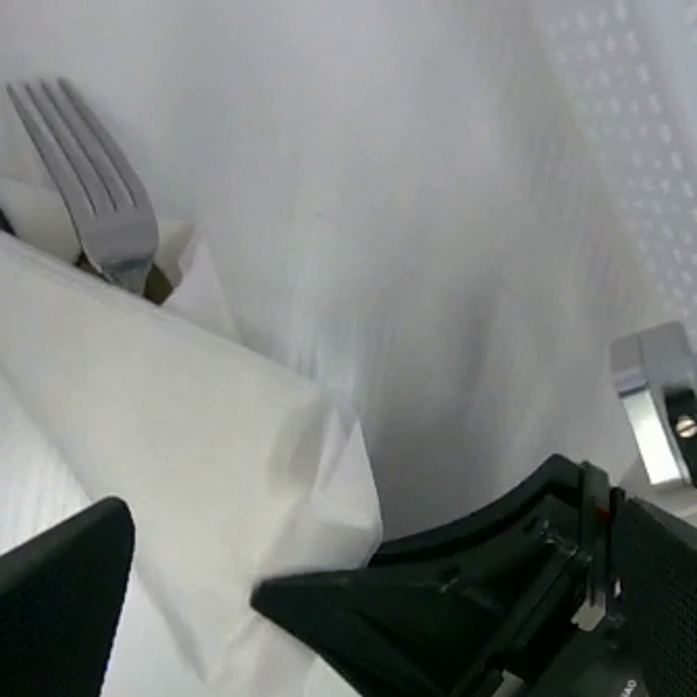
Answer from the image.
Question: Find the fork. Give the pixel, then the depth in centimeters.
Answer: <94, 184>, 27 centimetres

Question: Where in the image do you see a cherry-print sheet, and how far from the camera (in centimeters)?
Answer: Can't see any cherry-print sheet.

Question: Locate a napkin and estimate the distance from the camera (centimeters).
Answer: <171, 444>, 29 centimetres

